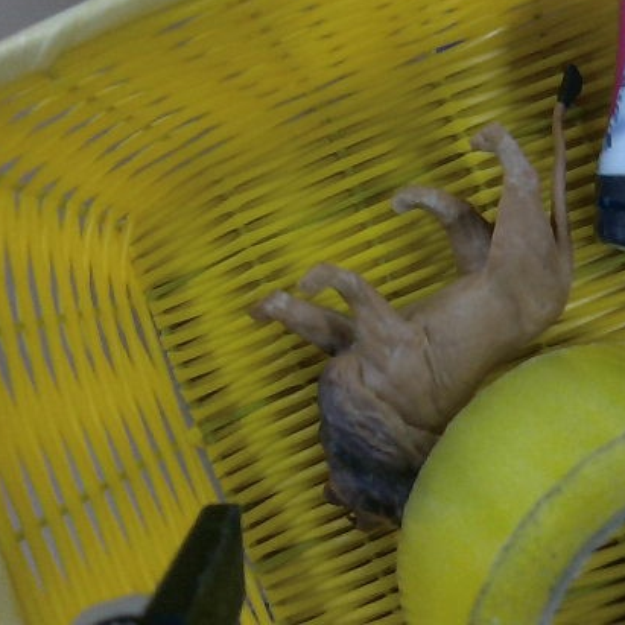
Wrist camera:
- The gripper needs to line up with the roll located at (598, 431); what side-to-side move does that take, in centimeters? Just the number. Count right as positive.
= 2.8
